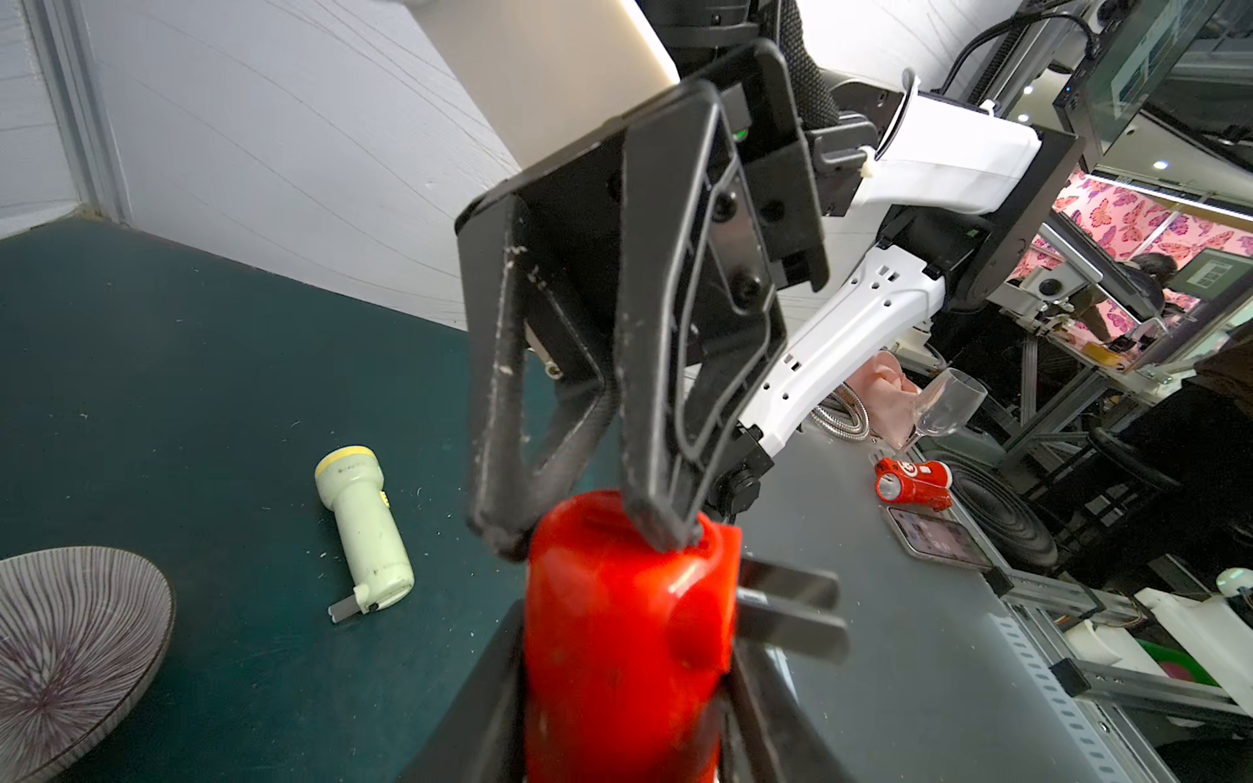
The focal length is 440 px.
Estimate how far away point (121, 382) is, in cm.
38.6
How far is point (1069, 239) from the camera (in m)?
0.468
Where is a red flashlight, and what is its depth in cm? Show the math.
Pixel: (611, 595)
Endpoints: (525, 634), (732, 646)
Size in the image = sqrt((732 - 525)^2 + (646 - 634)^2) = 207 px
Physical size ≈ 3.4 cm
Distance = focal length * physical size / size in the image = 440 * 3.4 / 207 = 7.2 cm
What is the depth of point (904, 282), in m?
0.379
